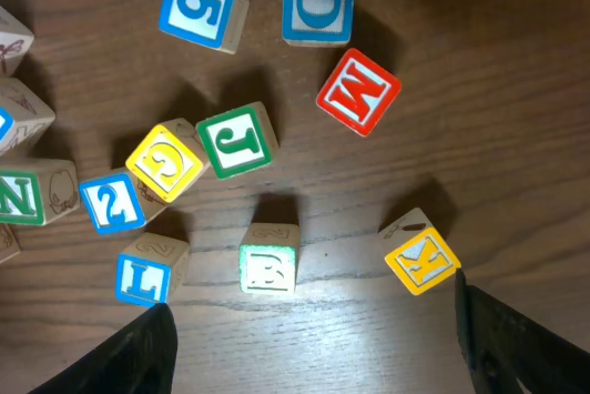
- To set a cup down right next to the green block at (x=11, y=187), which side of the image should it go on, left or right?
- Left.
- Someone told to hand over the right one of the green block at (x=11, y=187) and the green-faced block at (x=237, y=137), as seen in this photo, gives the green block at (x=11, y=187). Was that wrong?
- Yes.
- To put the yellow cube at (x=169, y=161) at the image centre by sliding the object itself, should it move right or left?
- Right.
